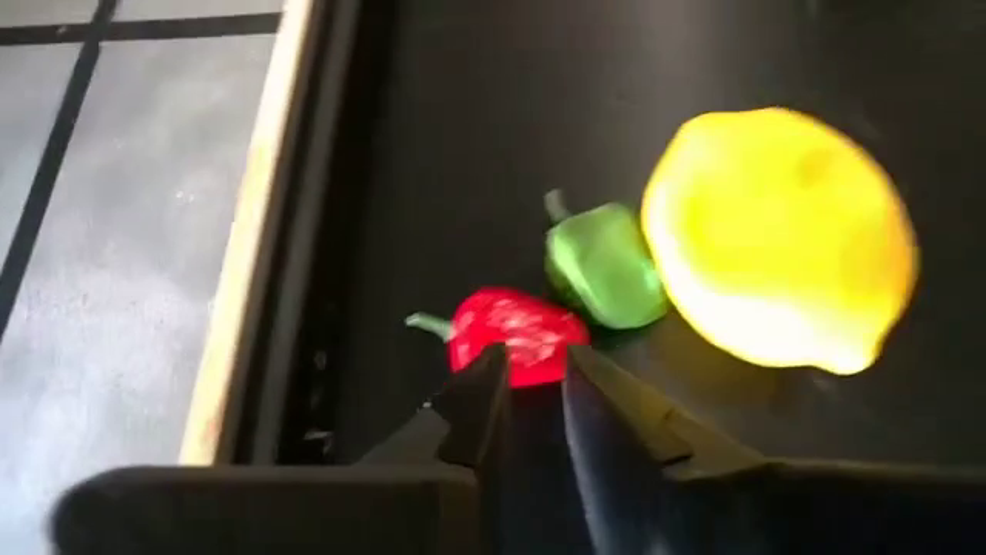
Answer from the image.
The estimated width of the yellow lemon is 6.3cm.
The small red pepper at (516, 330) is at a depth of 13.1cm.
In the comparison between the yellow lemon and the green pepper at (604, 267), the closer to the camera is the yellow lemon.
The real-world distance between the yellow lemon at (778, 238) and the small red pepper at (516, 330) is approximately 6.5cm.
